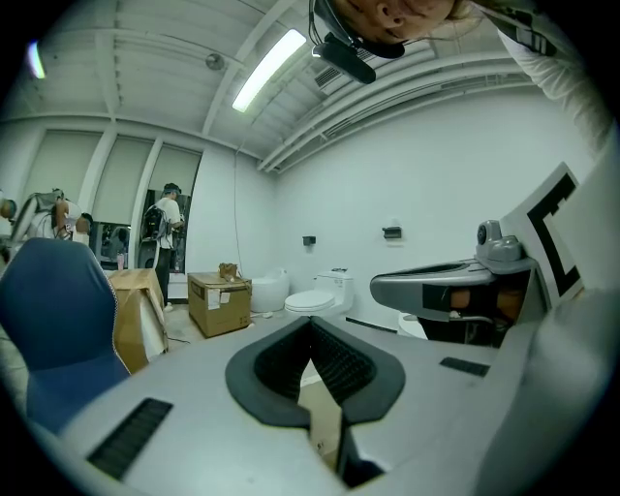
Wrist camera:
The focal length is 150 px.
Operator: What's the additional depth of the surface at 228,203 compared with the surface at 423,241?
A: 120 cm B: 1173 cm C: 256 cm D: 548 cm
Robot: A
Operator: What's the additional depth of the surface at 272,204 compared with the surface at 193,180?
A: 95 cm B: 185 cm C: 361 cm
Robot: A
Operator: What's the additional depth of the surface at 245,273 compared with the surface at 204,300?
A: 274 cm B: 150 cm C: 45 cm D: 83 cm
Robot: B
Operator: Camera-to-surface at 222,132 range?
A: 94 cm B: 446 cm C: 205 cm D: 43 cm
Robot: C
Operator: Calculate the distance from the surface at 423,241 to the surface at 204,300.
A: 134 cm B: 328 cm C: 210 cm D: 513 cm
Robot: C
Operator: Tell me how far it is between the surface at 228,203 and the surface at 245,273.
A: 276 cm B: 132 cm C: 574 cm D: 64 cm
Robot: B
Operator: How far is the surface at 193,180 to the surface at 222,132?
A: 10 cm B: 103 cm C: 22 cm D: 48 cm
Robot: B
